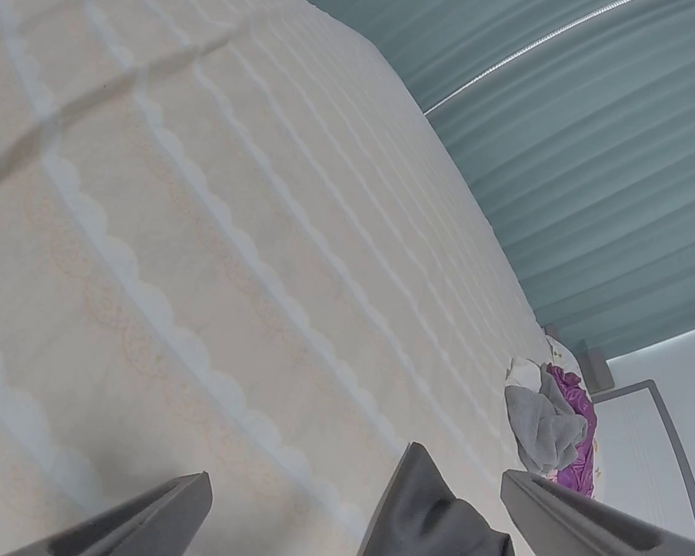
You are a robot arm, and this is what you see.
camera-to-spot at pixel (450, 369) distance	357 mm.
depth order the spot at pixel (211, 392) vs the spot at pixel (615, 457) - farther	The spot at pixel (615, 457).
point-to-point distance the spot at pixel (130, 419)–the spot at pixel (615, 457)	1634 mm.
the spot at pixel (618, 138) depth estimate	1110 mm.
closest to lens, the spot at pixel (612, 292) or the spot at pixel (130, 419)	The spot at pixel (130, 419).
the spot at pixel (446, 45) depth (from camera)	1287 mm.
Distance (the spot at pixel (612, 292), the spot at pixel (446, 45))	1479 mm.
